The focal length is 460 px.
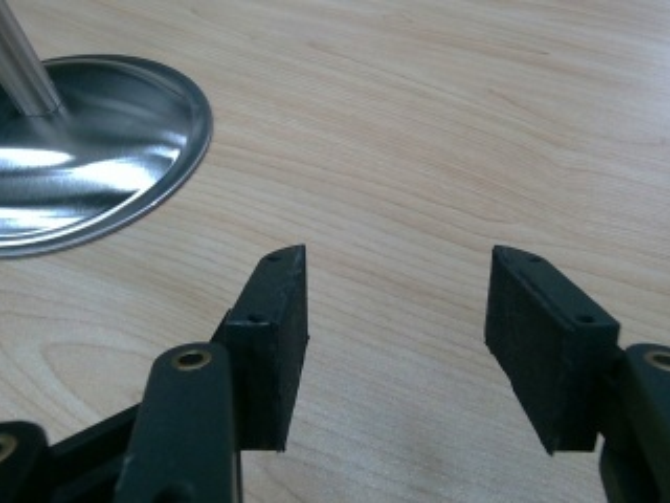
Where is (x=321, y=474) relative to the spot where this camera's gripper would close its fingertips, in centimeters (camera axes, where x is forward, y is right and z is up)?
(2.7, -1.9, -6.0)

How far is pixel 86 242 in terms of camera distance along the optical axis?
0.634 ft

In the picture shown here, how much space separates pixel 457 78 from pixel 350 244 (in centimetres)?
13.8

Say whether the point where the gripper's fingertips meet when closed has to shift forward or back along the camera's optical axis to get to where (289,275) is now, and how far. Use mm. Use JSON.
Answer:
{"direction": "back", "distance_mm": 23}

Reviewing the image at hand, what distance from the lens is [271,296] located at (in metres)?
0.08

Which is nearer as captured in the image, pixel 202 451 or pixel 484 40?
pixel 202 451

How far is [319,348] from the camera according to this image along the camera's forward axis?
0.16 meters

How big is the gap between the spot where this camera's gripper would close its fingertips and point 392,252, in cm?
7.8

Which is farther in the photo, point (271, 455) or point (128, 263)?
point (128, 263)

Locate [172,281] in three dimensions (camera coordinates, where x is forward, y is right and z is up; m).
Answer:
(0.181, -0.063, -0.012)

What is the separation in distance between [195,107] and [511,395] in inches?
7.94

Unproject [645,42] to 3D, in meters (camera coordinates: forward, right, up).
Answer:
(0.288, 0.205, 0.138)

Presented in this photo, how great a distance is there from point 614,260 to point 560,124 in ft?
0.29

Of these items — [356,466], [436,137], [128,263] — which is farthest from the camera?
[436,137]

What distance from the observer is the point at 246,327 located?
2.85 inches

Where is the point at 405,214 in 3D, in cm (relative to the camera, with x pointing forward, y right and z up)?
(20.0, 3.1, 1.6)

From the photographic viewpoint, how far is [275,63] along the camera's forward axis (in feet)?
0.89

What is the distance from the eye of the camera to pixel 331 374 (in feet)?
0.52

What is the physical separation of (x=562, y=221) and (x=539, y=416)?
142mm

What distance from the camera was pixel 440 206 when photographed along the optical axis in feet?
0.67

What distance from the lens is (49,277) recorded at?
18.3cm

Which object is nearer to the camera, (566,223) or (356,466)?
(356,466)

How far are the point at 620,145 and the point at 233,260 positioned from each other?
20.3 cm

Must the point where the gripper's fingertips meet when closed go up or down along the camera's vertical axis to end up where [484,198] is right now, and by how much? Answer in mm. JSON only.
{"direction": "up", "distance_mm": 33}

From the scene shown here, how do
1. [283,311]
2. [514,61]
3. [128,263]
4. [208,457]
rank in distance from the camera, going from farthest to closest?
[514,61] > [128,263] > [283,311] > [208,457]

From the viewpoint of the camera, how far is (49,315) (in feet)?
0.57
